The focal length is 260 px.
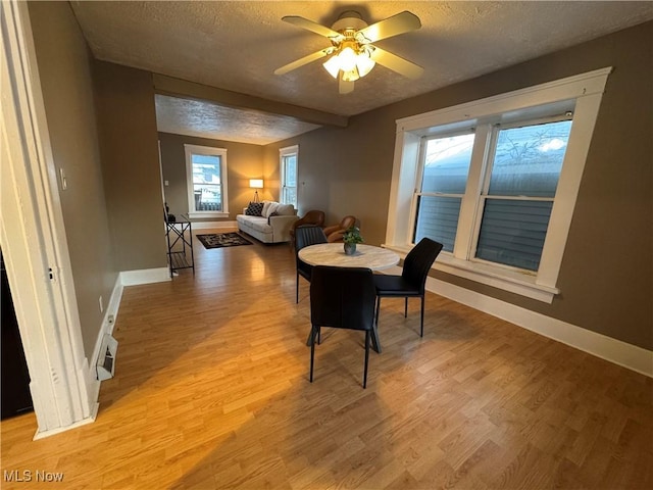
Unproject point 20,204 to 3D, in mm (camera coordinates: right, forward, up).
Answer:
(-1303, 1122, 172)

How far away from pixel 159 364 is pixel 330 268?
1.47m

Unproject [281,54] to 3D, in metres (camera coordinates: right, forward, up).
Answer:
(-0.42, 2.45, 1.77)

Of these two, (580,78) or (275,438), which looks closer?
(275,438)

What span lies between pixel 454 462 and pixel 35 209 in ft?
7.53

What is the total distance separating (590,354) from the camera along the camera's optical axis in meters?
2.25

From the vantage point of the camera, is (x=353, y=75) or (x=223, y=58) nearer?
(x=353, y=75)

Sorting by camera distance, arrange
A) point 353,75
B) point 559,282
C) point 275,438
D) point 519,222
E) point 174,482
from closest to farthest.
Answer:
point 174,482
point 275,438
point 353,75
point 559,282
point 519,222

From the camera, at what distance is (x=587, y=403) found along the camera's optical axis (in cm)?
173

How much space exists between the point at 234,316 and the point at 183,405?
1.10 meters

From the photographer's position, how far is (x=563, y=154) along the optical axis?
8.12ft

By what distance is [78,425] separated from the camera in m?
1.41

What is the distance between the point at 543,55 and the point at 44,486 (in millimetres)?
4338

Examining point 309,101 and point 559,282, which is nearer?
point 559,282

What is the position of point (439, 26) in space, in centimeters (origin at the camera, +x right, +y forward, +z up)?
(84, 197, 164)

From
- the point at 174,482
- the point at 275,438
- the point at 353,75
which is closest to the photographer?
the point at 174,482

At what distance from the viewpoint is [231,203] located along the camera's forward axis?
7.95m

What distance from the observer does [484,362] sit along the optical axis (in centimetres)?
210

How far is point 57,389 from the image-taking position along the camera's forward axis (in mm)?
1342

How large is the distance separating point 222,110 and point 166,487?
15.8 ft

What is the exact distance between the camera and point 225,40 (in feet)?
7.34

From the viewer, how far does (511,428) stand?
153 centimetres

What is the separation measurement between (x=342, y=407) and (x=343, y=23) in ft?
8.30
